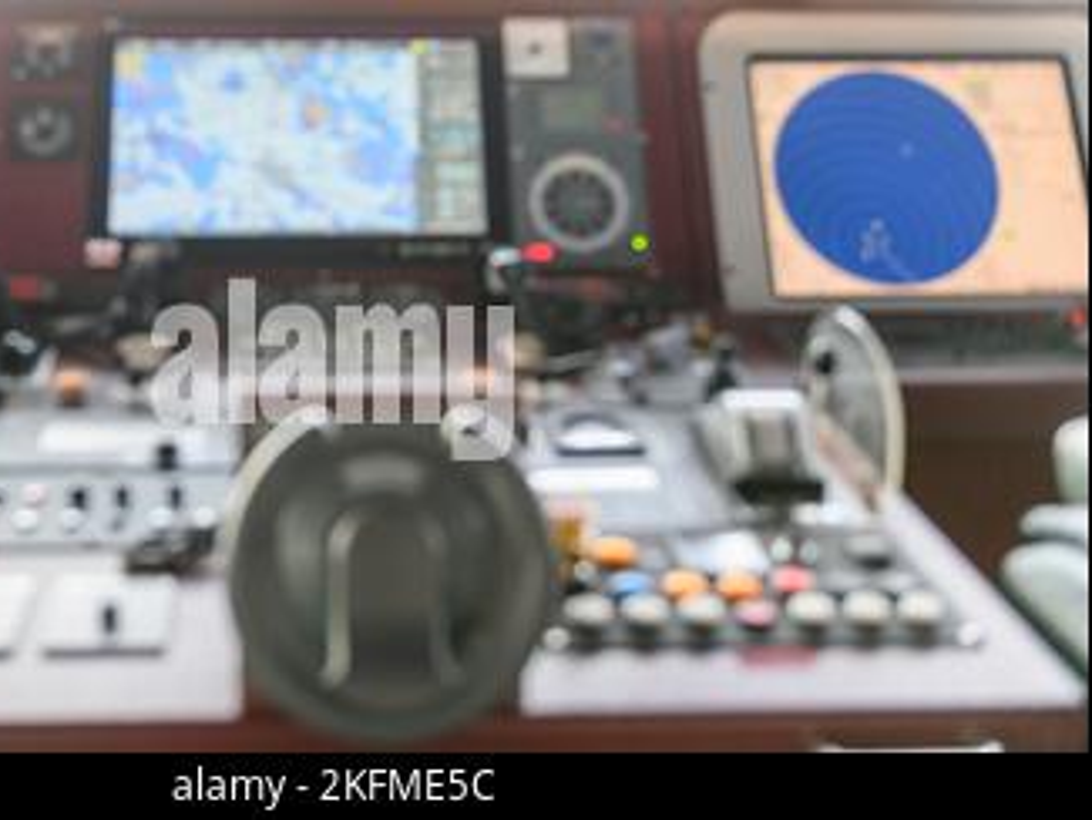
Query: The button panel at (747, 593), length end to end?
A. 21 cm B. 49 cm C. 14 cm D. 32 cm
Result: D.
Query: how far the monitor frame at (314, 243) from the center monitor at (297, 139)
A. 19 cm B. 12 cm C. 8 cm
Result: B.
